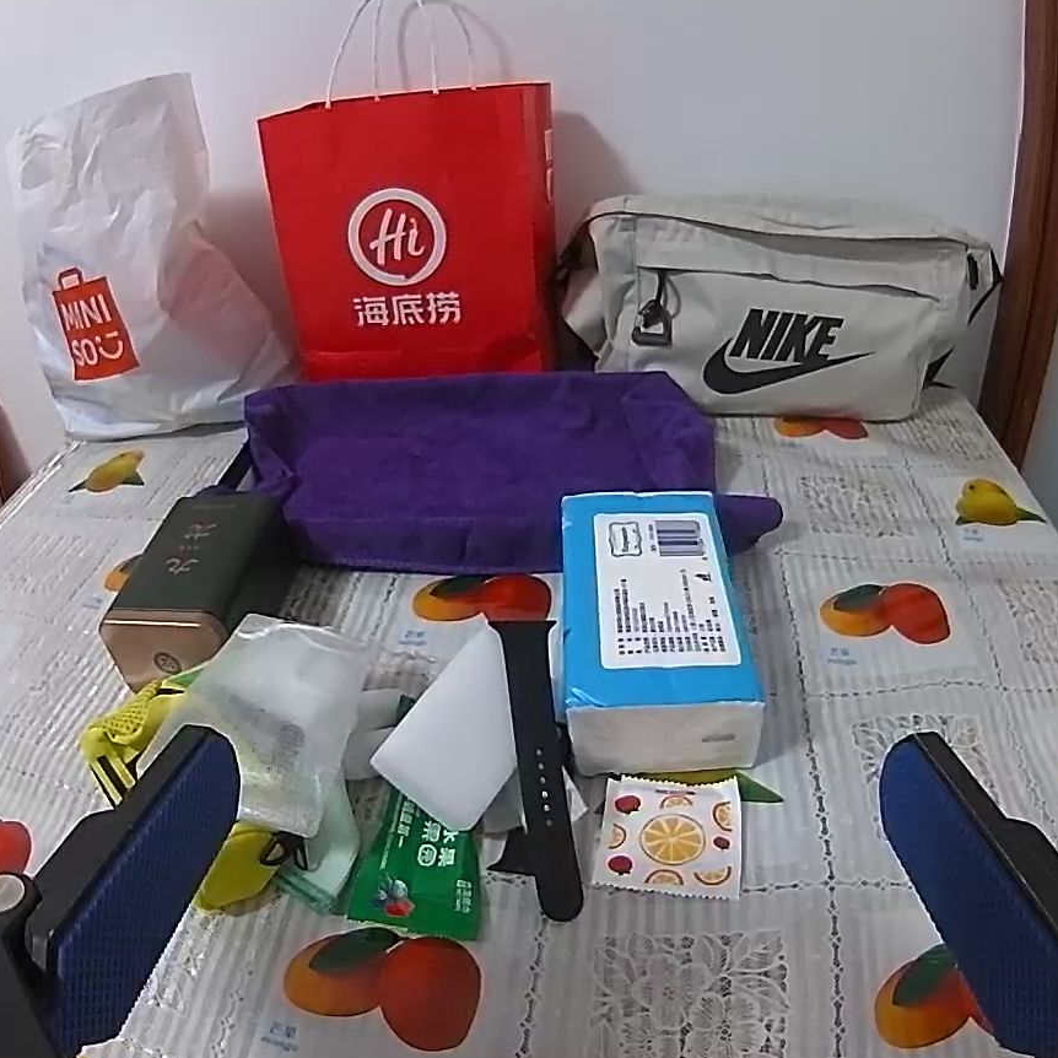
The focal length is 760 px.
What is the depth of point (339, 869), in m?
0.299
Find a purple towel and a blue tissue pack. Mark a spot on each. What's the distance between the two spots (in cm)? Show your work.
Purple towel: at (432, 476), depth ≈ 56.5 cm
Blue tissue pack: at (664, 687), depth ≈ 32.4 cm
Difference across the image ≈ 17.7 cm
Depth difference = 56.5 − 32.4 = 24.1 cm
Total distance = √(difference across the image² + depth difference²) = √(17.7² + 24.1²) = 29.9 cm
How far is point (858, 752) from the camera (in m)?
0.349
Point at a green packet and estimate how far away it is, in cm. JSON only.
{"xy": [419, 881], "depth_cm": 29.8}
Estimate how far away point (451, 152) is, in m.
0.543
